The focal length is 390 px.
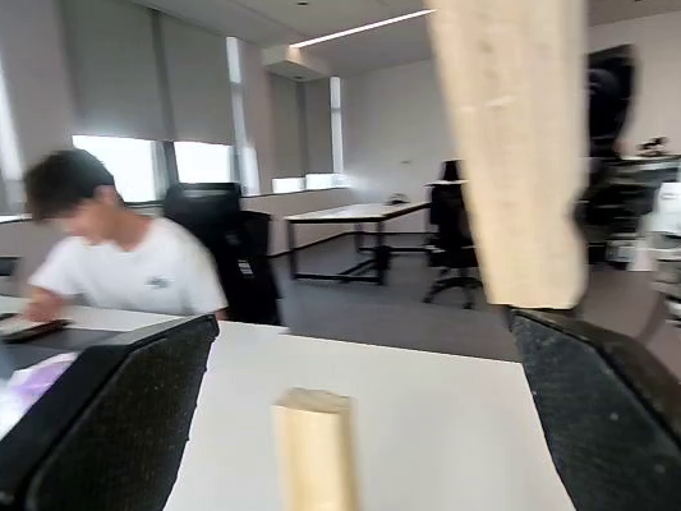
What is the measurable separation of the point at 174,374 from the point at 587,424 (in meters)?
0.077

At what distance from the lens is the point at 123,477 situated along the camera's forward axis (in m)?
0.059

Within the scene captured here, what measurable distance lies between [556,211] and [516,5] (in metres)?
0.091

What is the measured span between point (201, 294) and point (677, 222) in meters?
1.046

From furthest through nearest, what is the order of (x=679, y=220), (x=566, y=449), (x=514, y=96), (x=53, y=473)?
(x=679, y=220) > (x=514, y=96) > (x=566, y=449) > (x=53, y=473)

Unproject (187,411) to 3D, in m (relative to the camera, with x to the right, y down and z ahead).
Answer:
(-0.033, 0.034, 0.082)

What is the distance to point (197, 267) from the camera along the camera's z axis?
1.086 m

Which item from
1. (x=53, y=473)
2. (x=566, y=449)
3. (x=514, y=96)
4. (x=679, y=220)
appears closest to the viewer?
(x=53, y=473)

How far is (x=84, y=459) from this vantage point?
0.052 metres

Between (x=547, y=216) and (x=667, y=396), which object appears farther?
(x=547, y=216)

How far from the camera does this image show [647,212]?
243 millimetres

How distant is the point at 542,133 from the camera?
18.3 centimetres

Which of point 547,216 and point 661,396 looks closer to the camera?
point 661,396

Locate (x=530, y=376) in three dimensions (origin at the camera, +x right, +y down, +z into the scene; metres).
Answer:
(0.043, 0.027, 0.083)

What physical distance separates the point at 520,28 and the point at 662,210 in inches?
6.16

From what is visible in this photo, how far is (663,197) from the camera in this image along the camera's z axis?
0.783 ft

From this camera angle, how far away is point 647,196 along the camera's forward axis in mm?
242

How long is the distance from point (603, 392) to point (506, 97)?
0.154 m

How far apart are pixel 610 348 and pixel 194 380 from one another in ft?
0.271

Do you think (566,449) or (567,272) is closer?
(566,449)

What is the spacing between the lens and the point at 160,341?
0.073 m

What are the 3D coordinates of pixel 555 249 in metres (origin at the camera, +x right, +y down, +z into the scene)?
(0.110, -0.003, 0.198)

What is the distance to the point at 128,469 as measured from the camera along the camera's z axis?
0.197 ft
